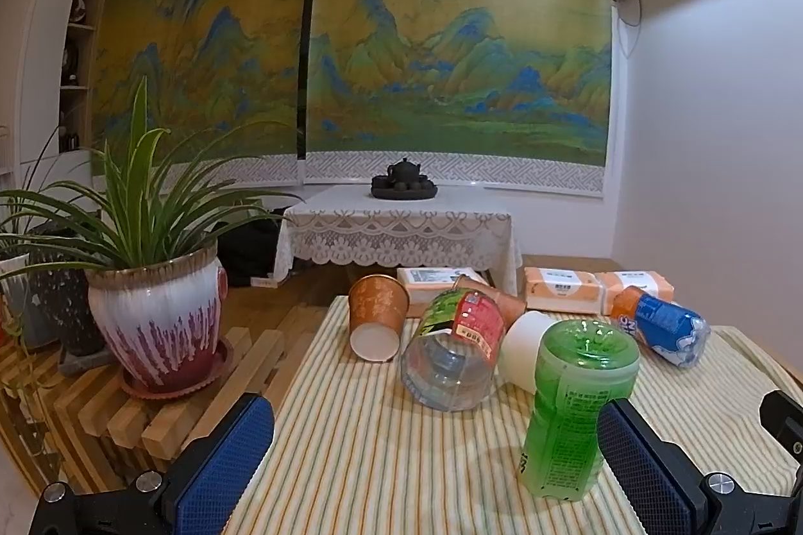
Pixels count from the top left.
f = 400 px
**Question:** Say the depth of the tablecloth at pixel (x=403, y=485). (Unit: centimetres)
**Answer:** 25.8 cm.

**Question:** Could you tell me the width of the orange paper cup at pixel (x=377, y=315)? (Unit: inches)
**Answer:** 2.4 in.

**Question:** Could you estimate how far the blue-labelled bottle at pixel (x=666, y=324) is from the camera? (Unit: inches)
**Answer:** 16.2 in.

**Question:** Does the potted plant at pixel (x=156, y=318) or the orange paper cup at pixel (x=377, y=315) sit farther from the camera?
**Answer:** The orange paper cup.

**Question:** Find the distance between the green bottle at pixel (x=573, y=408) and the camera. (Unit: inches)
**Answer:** 8.5 in.

